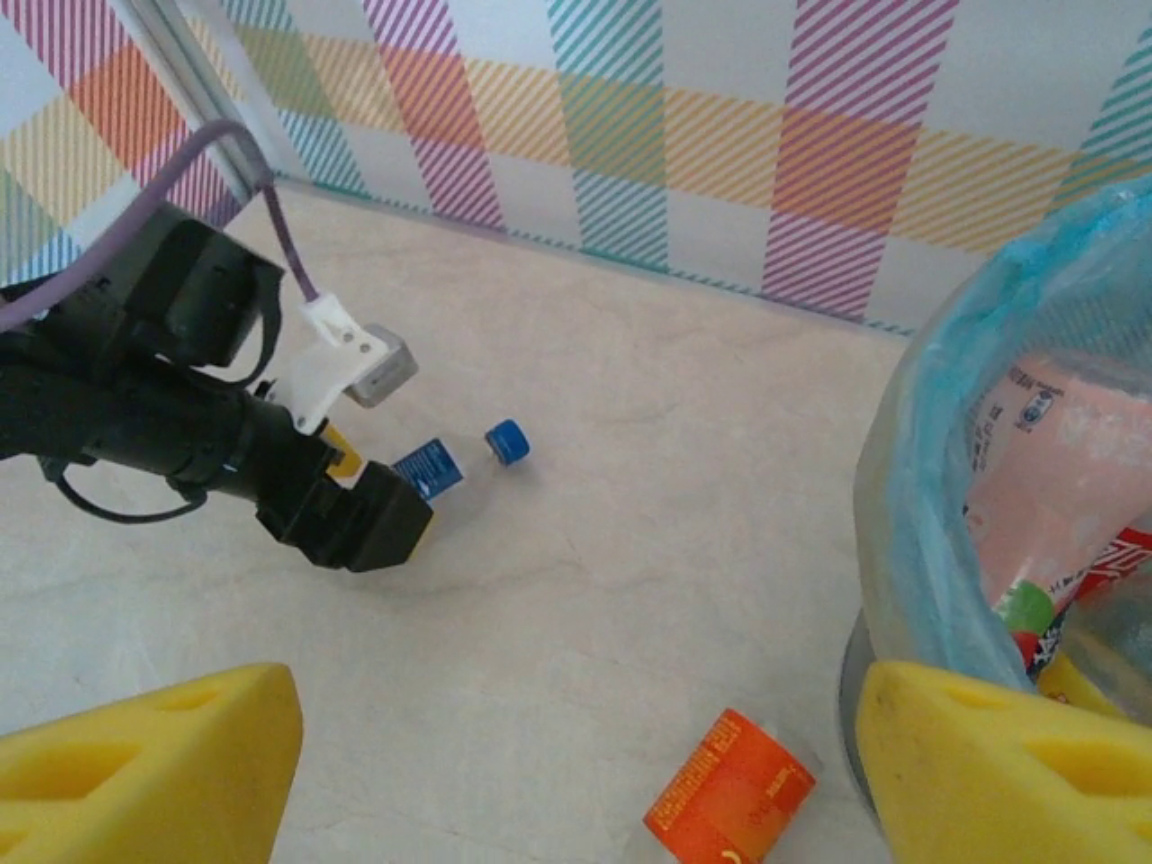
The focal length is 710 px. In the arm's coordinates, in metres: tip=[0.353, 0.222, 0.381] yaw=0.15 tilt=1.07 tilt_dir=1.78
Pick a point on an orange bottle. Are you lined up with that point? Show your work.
Orange bottle: at (729, 792)
Spot straight below the gripper: below the picture
Offset right in the picture ≈ 0.043 m
Offset up in the picture ≈ 0.030 m
Picture right, in the arm's axes = (cos(yaw), sin(yaw)) = (cos(0.15), sin(0.15)) = (0.989, 0.149)
Picture up, in the arm's axes = (-sin(yaw), cos(yaw)) = (-0.149, 0.989)
Move = offset right * picture right + offset up * picture up = 0.043 * (0.989, 0.149) + 0.030 * (-0.149, 0.989) = (0.038, 0.036) m
Goal = tip + move = (0.353, 0.222) + (0.038, 0.036) = (0.391, 0.258) m
Length of the move = sqrt(0.038^2 + 0.036^2) = 0.052 m
Lined up (within 0.02 m)? 0.052 >= 0.02, so no
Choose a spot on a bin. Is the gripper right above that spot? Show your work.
Bin: at (936, 452)
Spot straight below the gripper: below the picture
Offset right in the picture ≈ 0.091 m
Offset up in the picture ≈ 0.080 m
Picture right, in the arm's axes = (cos(yaw), sin(yaw)) = (cos(0.15), sin(0.15)) = (0.989, 0.149)
Picture up, in the arm's axes = (-sin(yaw), cos(yaw)) = (-0.149, 0.989)
Move = offset right * picture right + offset up * picture up = 0.091 * (0.989, 0.149) + 0.080 * (-0.149, 0.989) = (0.078, 0.093) m
Goal = tip + move = (0.353, 0.222) + (0.078, 0.093) = (0.431, 0.315) m
Length of the move = sqrt(0.078^2 + 0.093^2) = 0.121 m
Lined up (within 0.02 m)? 0.121 >= 0.02, so no
